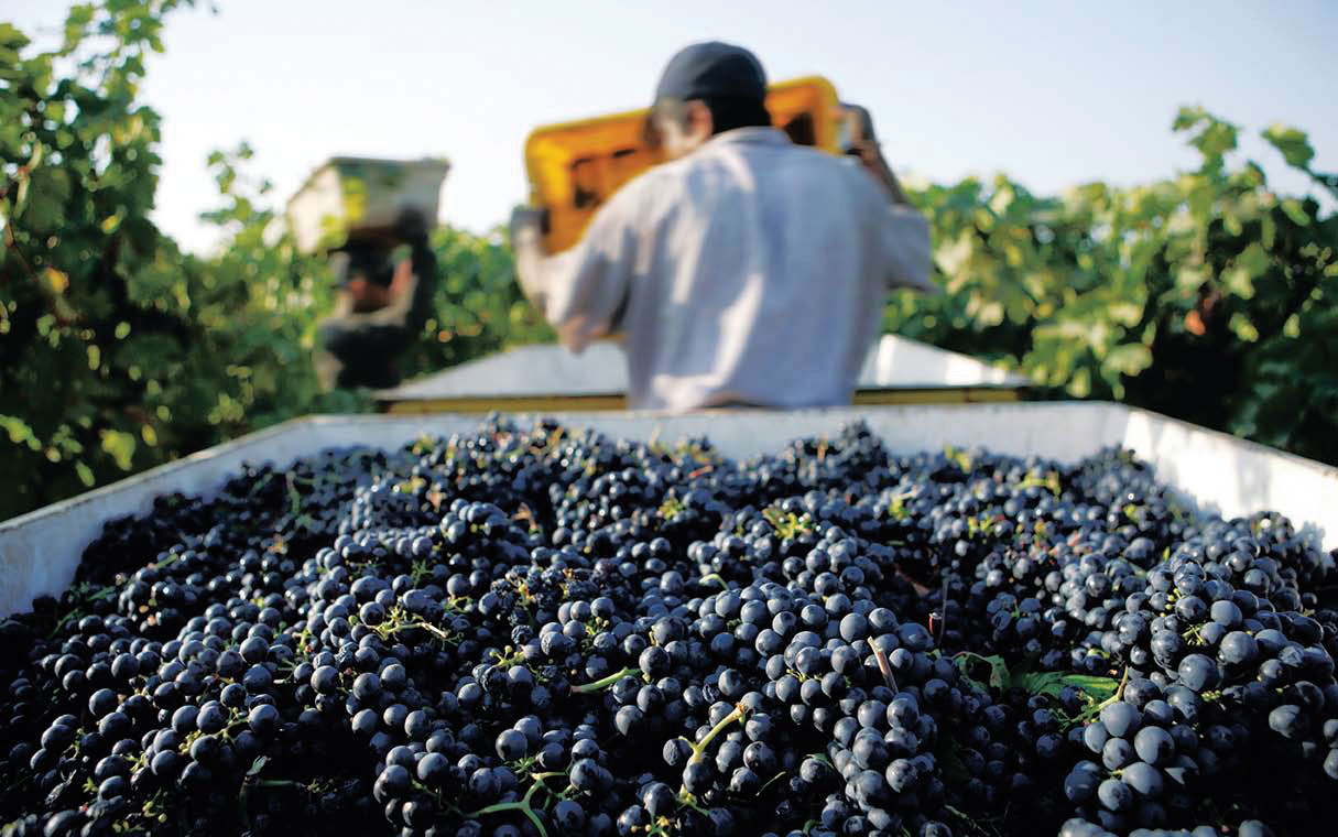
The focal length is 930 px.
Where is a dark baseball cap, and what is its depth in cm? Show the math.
Pixel: (711, 74)
Edges: (660, 76), (764, 71)
Apparent size = √((764 − 660)² + (76 − 71)²) = 104 px
Actual size ≈ 17.3 cm
Distance = focal length × actual size ÷ apparent size = 930 × 17.3 ÷ 104 = 154.7 cm
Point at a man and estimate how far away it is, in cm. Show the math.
Pixel: (732, 256)
Edges: (515, 251), (928, 256)
Apparent size = √((928 − 515)² + (256 − 251)²) = 413 px
Actual size ≈ 70.3 cm
Distance = focal length × actual size ÷ apparent size = 930 × 70.3 ÷ 413 = 158.3 cm
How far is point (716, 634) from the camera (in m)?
0.72
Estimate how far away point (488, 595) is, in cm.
76.2
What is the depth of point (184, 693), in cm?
70.4
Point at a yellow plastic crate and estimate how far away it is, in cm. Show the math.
Pixel: (627, 154)
Edges: (530, 186), (838, 100)
Apparent size = √((838 − 530)² + (186 − 100)²) = 320 px
Actual size ≈ 65.3 cm
Distance = focal length × actual size ÷ apparent size = 930 × 65.3 ÷ 320 = 189.8 cm
